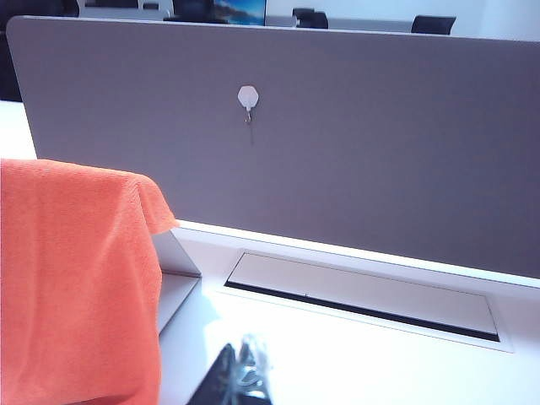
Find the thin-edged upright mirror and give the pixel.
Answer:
(173,283)

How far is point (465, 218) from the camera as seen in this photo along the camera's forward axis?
564 millimetres

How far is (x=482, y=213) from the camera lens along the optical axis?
0.554 metres

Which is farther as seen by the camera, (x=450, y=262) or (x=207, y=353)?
(x=450, y=262)

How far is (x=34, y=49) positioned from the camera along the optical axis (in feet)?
2.012

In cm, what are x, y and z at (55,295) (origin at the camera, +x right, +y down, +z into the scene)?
(-20.8, 9.0, 36.6)

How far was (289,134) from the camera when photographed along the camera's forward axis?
57.1 centimetres

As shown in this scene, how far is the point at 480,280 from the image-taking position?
1.977 feet

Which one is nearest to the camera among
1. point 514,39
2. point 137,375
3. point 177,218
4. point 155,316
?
point 155,316

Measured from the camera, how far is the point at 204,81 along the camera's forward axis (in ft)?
1.861

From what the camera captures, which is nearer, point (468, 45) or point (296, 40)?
point (468, 45)

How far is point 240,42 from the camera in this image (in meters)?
0.528

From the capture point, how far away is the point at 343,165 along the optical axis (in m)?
0.572

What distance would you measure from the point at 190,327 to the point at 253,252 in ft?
0.620

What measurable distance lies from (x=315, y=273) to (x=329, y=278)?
2.3cm

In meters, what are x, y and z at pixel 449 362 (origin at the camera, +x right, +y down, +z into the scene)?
(0.207, 0.191, 0.457)

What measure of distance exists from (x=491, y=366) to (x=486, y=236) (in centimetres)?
19.2

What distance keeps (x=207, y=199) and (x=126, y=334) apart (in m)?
0.326
